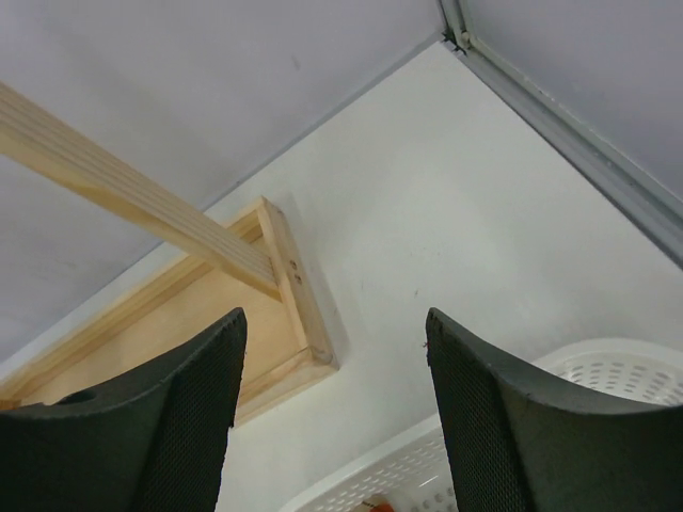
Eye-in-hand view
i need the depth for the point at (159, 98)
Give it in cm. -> In camera coordinates, the point at (159, 98) has a depth of 53.6 cm.
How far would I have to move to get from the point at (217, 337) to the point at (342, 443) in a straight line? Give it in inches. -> The direct distance between the point at (217, 337) and the point at (342, 443) works out to 13.2 in.
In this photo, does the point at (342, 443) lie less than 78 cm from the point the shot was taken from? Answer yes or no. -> Yes.
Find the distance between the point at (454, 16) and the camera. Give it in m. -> The point at (454, 16) has a depth from the camera of 0.572 m.
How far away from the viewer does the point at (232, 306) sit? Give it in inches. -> In this image, the depth of the point at (232, 306) is roughly 21.3 in.
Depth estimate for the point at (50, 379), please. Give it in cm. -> The estimated depth of the point at (50, 379) from the camera is 65.9 cm.
